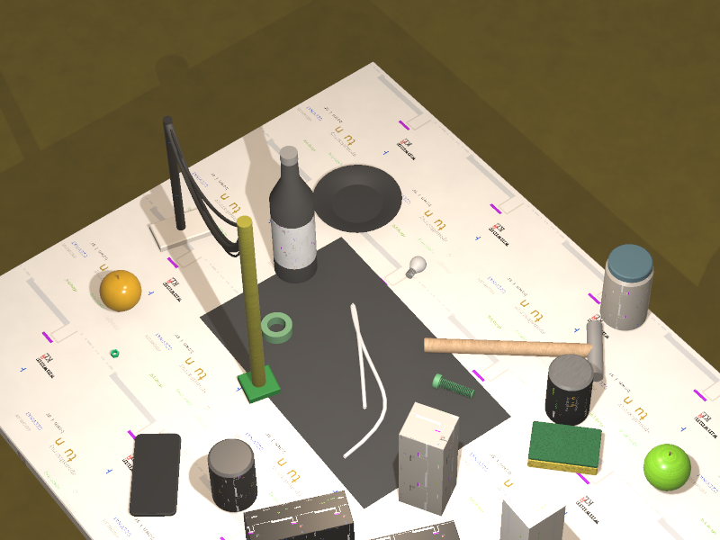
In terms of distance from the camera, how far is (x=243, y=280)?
3233 millimetres

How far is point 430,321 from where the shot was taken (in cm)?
355.2

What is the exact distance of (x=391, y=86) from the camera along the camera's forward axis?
153.67 inches

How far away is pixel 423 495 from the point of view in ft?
10.761

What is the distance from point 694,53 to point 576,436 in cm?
211.9

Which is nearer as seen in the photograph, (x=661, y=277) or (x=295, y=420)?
(x=295, y=420)

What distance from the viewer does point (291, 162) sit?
3395 mm

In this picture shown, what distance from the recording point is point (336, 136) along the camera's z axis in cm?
382.6

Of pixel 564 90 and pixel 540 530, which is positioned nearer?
pixel 540 530

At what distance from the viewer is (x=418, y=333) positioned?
353.6 centimetres

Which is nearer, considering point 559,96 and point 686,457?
point 686,457

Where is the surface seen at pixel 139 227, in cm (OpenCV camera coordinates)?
(-39.5, -7.7, 369.5)

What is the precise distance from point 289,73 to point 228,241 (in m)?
1.983

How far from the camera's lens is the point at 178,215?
11.931ft

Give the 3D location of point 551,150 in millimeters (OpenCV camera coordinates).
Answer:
(469, -292, 5050)

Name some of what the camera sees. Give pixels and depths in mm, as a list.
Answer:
- box (427,458): 3192 mm

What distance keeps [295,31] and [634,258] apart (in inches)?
81.43

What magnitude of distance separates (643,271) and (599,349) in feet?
0.516
